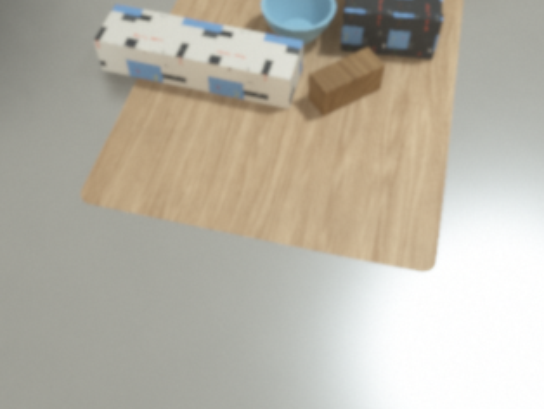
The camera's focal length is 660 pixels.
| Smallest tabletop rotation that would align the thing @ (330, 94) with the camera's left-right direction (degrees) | 31 |
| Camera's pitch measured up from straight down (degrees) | 32 |
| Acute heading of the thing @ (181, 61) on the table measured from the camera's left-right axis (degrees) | 15 |
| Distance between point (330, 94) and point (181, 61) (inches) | 6.6 |
